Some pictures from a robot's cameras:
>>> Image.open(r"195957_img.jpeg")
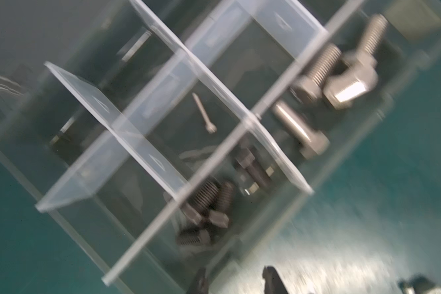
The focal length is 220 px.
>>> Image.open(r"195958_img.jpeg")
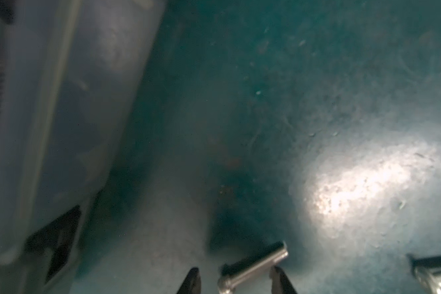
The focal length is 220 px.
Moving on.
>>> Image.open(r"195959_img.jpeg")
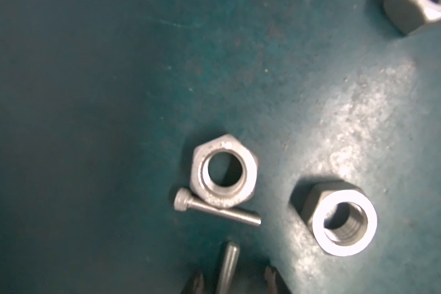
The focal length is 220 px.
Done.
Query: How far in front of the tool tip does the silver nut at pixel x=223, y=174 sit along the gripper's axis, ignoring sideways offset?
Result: 1.6cm
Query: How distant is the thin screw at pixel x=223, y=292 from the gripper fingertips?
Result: 0.5cm
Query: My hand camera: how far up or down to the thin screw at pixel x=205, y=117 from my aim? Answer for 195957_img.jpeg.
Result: 2.8cm up
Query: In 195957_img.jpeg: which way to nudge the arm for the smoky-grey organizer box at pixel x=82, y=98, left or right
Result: Left
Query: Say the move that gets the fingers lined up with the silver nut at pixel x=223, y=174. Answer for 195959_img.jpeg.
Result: 0.4cm left and 4.2cm up
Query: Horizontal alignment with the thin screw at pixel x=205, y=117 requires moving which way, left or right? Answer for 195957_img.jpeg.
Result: Left
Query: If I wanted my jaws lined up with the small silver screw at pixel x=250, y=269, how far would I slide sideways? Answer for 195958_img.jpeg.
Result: 0.8cm right
